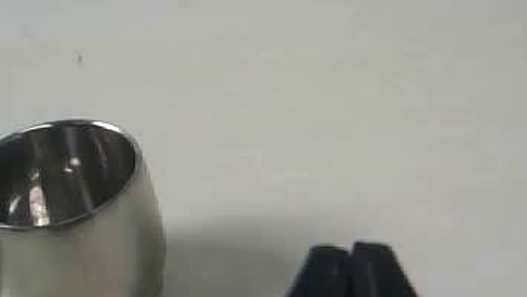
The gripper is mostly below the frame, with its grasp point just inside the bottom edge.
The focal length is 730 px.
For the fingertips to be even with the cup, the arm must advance 13.7 centimeters.
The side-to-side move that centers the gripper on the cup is 10.4 centimeters left.
